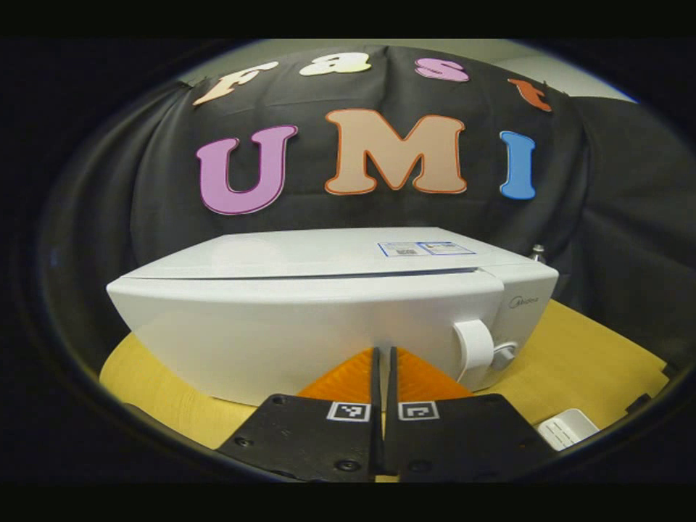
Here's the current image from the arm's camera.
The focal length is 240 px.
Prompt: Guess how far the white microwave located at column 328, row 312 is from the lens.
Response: 13.0 centimetres

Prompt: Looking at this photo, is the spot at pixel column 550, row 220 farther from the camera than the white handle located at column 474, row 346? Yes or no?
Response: yes

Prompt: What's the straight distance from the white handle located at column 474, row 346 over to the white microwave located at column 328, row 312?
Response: 9.6 centimetres

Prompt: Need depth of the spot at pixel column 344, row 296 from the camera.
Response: 12.8 centimetres

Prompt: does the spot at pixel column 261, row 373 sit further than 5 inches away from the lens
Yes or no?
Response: yes

